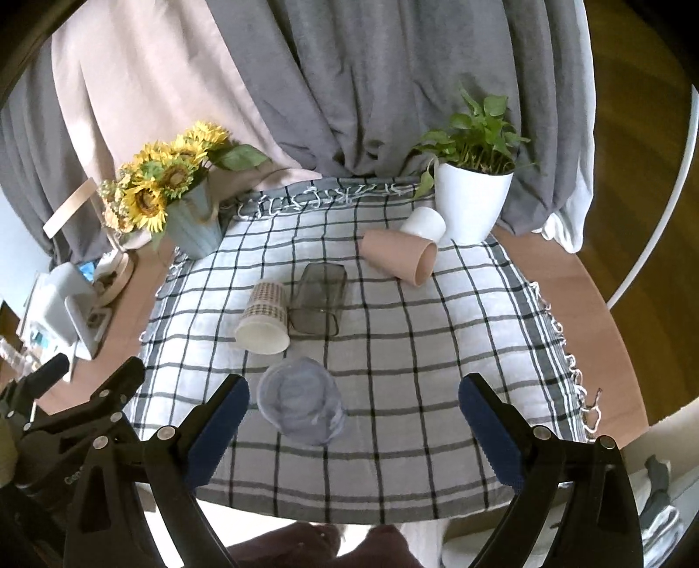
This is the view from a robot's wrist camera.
depth of the white plant pot
Measure in centimeters. Round it. Don't use digits.
thirty-nine centimetres
The paper cup at column 264, row 319 length, in centimeters? Round it. Don't use digits.
ten centimetres
which one is more distant the paper cup at column 264, row 319 or the pink cup at column 400, row 258
the pink cup
Please compare the white cup at column 422, row 223 and the checked cloth and say which is nearer to the camera.
the checked cloth
